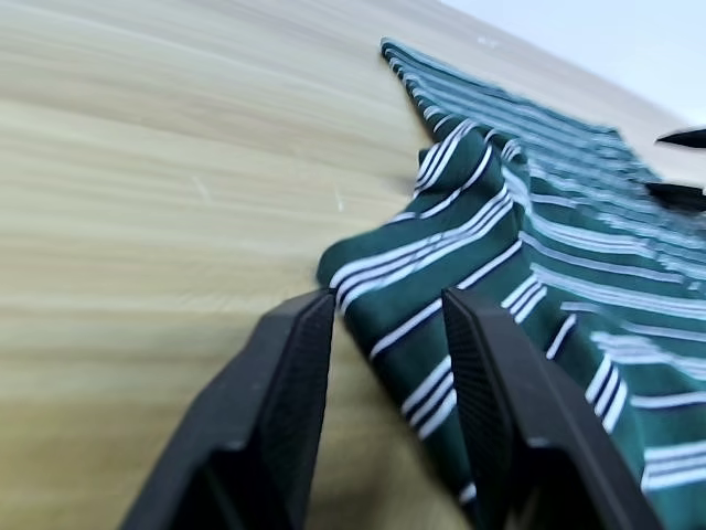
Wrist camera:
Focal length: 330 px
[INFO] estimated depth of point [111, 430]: 8.1 cm
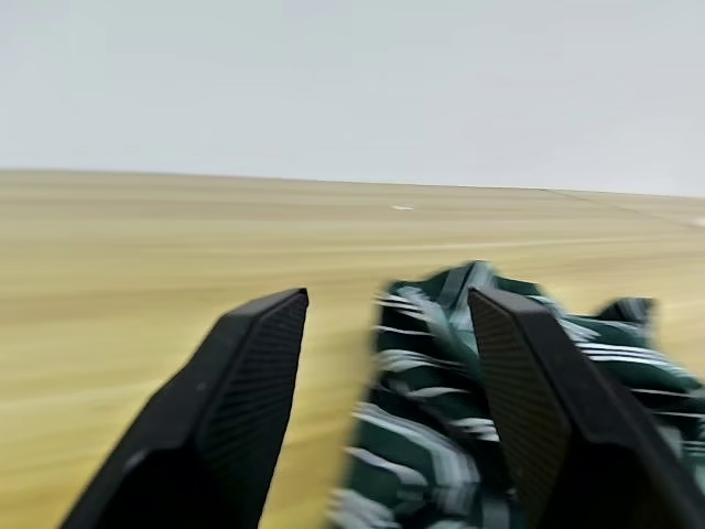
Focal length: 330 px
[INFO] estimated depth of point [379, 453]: 14.8 cm
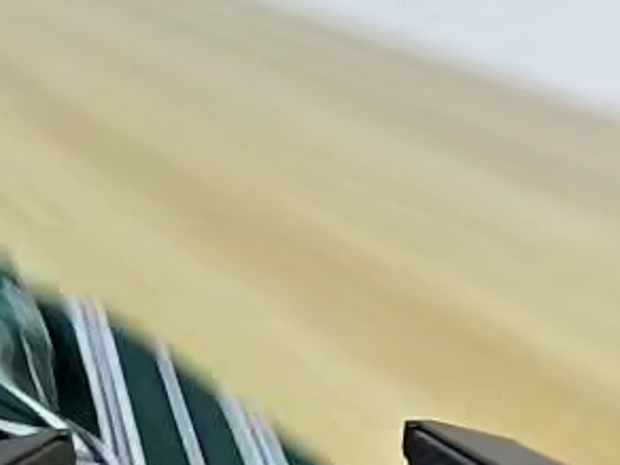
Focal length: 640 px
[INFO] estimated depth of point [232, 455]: 16.9 cm
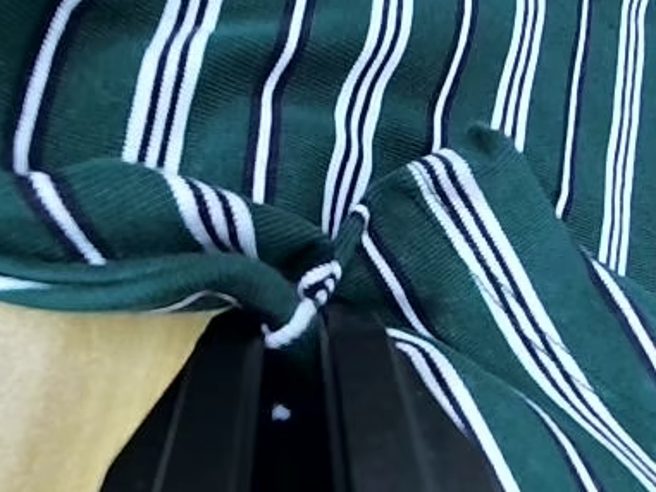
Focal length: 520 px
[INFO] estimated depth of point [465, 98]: 13.7 cm
